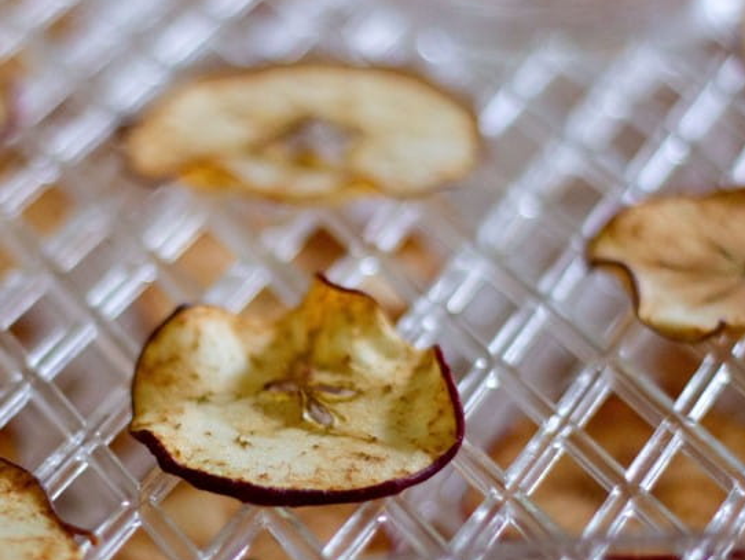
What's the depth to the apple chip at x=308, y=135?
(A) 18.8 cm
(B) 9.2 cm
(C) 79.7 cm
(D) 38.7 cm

(D)

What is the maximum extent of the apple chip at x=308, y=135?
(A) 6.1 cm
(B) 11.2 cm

(A)

